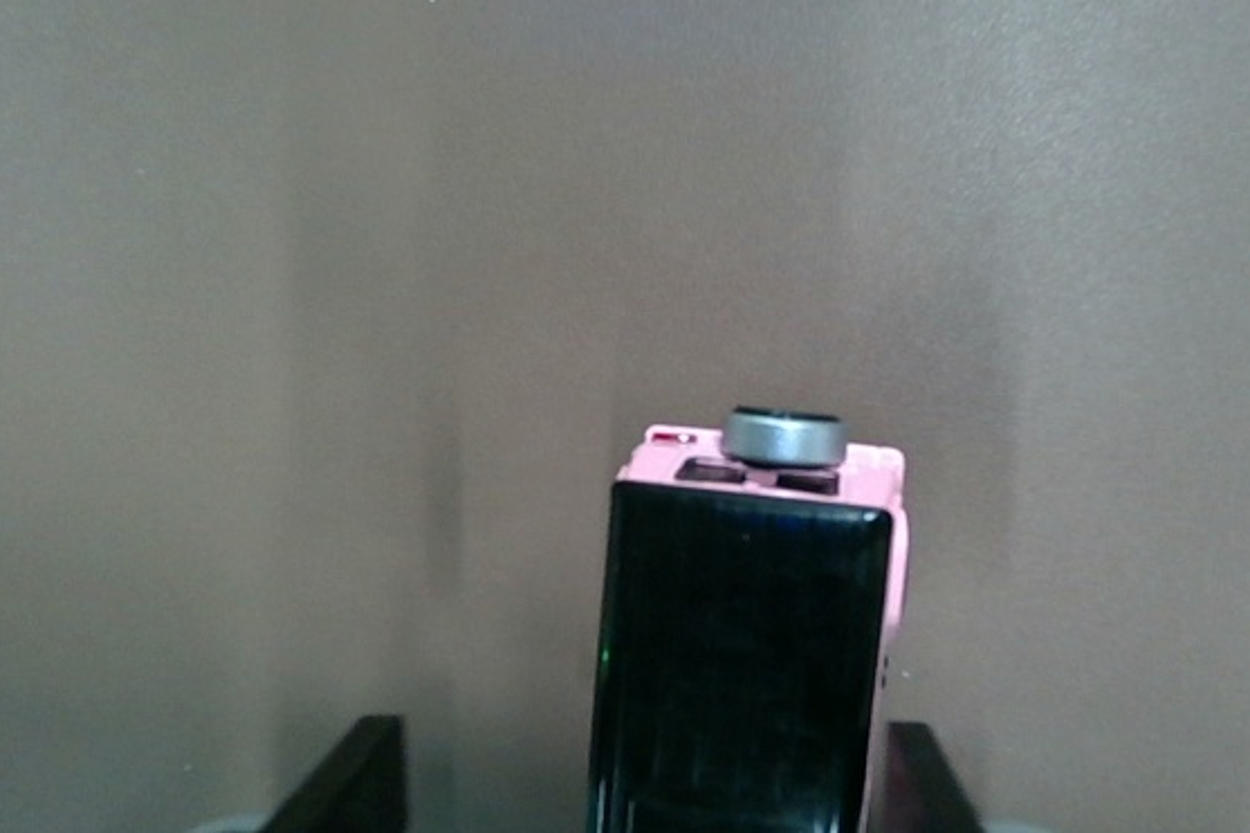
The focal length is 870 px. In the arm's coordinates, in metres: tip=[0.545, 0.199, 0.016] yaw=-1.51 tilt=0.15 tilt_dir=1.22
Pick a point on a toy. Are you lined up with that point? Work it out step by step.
Toy: at (746, 717)
Spot straight below the gripper: (653, 744)
Offset right in the picture: about 0.021 m
Offset up in the picture: about 0.023 m
Picture right, in the arm's axes = (cos(yaw), sin(yaw)) = (cos(-1.51), sin(-1.51)) = (0.061, -0.998)
Picture up, in the arm's axes = (-sin(yaw), cos(yaw)) = (0.998, 0.061)
Move = offset right * picture right + offset up * picture up = 0.021 * (0.061, -0.998) + 0.023 * (0.998, 0.061) = (0.024, -0.020) m
New position = tip + move = (0.545, 0.199) + (0.024, -0.020) = (0.569, 0.179) m
Distance to move = sqrt(0.024^2 + (-0.020)^2) = 0.031 m
Lined up (within 0.02 m)? 0.031 >= 0.02, so no
